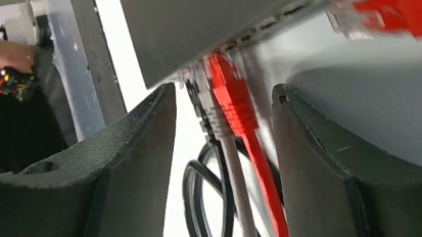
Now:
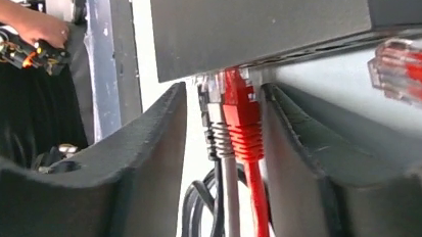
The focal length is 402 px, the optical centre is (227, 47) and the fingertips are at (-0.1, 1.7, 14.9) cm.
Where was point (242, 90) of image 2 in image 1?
[227, 70]
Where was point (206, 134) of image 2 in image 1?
[202, 123]
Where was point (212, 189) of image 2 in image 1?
[210, 165]
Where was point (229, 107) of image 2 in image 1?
[219, 89]
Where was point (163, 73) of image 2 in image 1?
[150, 77]
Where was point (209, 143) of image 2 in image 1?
[206, 131]
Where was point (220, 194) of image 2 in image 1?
[225, 177]
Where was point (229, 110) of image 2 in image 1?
[219, 92]
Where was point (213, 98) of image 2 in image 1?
[202, 87]
